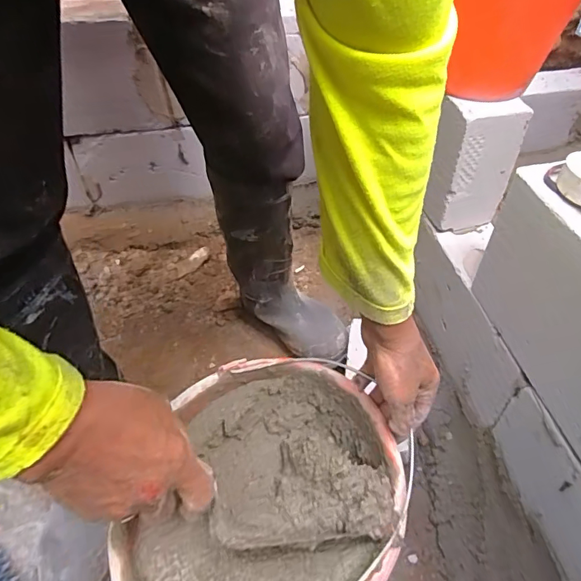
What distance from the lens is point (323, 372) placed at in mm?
505

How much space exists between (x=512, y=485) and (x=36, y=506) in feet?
2.017

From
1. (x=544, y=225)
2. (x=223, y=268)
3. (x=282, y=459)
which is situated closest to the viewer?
(x=544, y=225)

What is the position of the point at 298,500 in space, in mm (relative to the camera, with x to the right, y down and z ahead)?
(15, 182, 448)

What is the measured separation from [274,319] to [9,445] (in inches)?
19.43

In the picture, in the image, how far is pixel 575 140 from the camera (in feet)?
3.333

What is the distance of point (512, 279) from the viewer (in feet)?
1.566

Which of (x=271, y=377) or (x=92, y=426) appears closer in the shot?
(x=92, y=426)

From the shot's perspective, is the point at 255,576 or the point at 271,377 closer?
the point at 255,576

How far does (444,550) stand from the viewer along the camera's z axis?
2.054 ft

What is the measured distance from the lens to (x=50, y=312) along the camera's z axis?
0.517 m

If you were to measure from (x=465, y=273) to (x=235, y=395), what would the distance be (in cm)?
33.0

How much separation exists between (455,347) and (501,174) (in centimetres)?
26.2

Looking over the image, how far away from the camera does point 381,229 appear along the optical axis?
0.322 meters

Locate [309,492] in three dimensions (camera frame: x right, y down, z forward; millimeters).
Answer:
(24, 178, 451)

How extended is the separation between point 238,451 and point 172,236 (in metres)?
0.586

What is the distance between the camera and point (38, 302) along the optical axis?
49.8 centimetres

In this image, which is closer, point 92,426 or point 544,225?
point 92,426

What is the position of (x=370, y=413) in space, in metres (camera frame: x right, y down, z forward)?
(0.087, 0.120, 0.478)

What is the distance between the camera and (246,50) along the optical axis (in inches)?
16.46

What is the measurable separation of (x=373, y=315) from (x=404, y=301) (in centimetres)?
2.9

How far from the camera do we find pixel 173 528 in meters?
0.441

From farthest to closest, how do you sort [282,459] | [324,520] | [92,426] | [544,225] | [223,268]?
[223,268]
[282,459]
[324,520]
[544,225]
[92,426]
